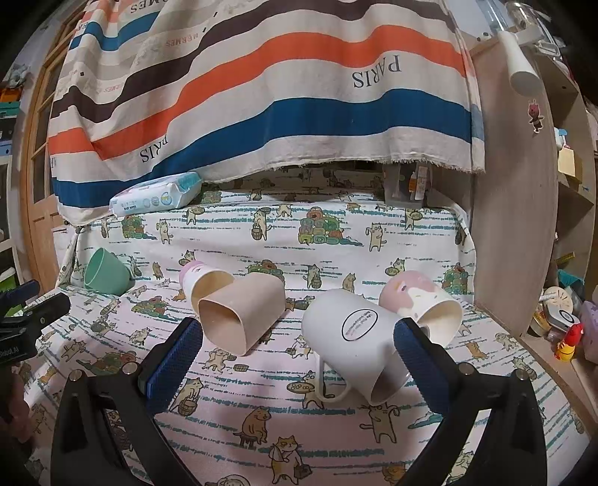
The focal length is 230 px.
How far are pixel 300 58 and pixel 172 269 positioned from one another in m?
0.467

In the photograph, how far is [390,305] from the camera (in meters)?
0.255

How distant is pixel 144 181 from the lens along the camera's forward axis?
480mm

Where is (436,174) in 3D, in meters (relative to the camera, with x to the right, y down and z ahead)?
(0.326, -0.185, 0.451)

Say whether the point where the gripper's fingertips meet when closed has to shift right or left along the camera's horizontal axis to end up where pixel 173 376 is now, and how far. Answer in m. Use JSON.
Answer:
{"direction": "left", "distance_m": 0.051}

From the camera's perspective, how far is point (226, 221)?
390mm

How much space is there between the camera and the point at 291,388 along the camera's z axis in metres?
0.200

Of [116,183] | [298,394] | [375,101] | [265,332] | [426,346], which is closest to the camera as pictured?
[426,346]

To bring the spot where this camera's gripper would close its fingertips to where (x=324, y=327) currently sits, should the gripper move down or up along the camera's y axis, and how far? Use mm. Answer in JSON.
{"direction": "down", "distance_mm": 35}

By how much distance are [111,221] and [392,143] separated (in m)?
0.594

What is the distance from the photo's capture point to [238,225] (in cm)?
38.9

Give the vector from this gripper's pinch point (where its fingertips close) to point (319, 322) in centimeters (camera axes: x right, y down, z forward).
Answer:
(1.9, 3.1, 8.7)

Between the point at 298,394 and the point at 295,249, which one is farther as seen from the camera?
the point at 295,249

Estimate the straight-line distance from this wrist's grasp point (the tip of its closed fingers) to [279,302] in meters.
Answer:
0.184

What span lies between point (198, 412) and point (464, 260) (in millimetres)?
498

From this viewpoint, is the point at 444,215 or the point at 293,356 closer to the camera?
the point at 293,356

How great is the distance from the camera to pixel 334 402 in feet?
0.590

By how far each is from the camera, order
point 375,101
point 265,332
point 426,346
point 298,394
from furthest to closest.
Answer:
point 375,101, point 265,332, point 298,394, point 426,346

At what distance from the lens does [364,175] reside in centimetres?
51.5

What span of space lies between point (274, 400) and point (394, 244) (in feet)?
1.068

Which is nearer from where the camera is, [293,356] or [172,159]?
[293,356]

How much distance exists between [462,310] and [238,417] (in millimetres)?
260

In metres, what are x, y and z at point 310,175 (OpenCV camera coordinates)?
(0.026, -0.181, 0.520)

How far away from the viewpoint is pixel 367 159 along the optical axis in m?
0.383

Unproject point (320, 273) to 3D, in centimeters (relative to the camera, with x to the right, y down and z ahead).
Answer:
(3.9, 3.8, 41.5)

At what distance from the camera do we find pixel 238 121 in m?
0.373

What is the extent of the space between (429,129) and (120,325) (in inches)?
22.41
